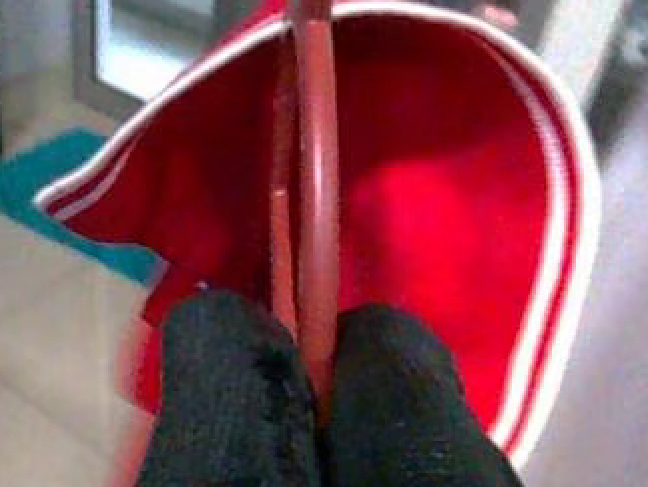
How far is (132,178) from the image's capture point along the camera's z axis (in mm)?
138

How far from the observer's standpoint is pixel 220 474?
0.062m

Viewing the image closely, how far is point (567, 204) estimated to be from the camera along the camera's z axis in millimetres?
124

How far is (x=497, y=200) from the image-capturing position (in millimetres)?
132

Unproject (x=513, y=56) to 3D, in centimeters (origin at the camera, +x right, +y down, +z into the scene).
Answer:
(2.7, -2.7, 11.8)

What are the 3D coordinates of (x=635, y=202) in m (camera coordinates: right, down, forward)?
(0.157, -0.021, 0.424)

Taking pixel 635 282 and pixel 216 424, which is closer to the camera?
pixel 216 424

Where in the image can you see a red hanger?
(316,166)

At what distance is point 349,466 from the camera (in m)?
0.070

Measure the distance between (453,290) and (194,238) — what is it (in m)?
0.048

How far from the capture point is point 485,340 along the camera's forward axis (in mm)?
130

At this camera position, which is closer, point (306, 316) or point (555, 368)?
point (306, 316)

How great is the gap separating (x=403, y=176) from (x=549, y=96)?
0.098 feet

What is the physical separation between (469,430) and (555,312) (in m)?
0.058

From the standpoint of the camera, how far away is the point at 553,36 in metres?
0.810

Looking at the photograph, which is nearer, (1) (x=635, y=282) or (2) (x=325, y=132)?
(2) (x=325, y=132)

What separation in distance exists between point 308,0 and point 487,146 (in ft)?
0.136

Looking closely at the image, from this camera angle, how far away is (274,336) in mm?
80
